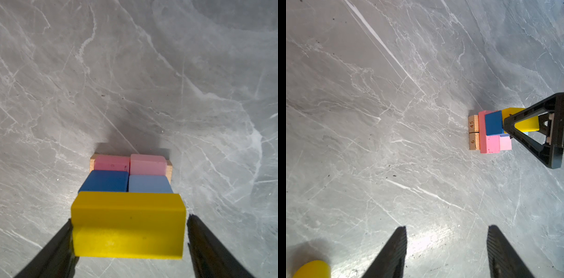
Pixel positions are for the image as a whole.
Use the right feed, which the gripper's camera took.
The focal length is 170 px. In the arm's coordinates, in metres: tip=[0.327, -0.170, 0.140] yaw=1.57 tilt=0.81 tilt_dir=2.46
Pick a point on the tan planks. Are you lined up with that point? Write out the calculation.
Tan planks: at (473, 132)
Spot straight below the gripper: (384, 197)
Error right in the image: about 0.128 m
Error up in the image: about 0.079 m
Image right, in the arm's axes = (cos(yaw), sin(yaw)) = (cos(1.57), sin(1.57)) = (0.001, 1.000)
Image up, in the arm's axes = (-sin(yaw), cos(yaw)) = (-1.000, 0.001)
Move = error right * image right + error up * image up = 0.128 * (0.001, 1.000) + 0.079 * (-1.000, 0.001) = (-0.079, 0.128) m
Goal = tip + move = (0.327, -0.170) + (-0.079, 0.128) = (0.248, -0.042) m
Distance to move = sqrt((-0.079)^2 + 0.128^2) = 0.150 m
Lined up (within 0.02 m)? 0.150 >= 0.02, so no
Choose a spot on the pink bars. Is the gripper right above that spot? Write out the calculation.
Pink bars: at (490, 143)
Spot straight below the gripper: (384, 197)
Error right in the image: about 0.143 m
Error up in the image: about 0.062 m
Image right, in the arm's axes = (cos(yaw), sin(yaw)) = (cos(1.57), sin(1.57)) = (0.001, 1.000)
Image up, in the arm's axes = (-sin(yaw), cos(yaw)) = (-1.000, 0.001)
Move = error right * image right + error up * image up = 0.143 * (0.001, 1.000) + 0.062 * (-1.000, 0.001) = (-0.062, 0.143) m
Goal = tip + move = (0.327, -0.170) + (-0.062, 0.143) = (0.265, -0.027) m
Distance to move = sqrt((-0.062)^2 + 0.143^2) = 0.156 m
Lined up (within 0.02 m)? 0.156 >= 0.02, so no
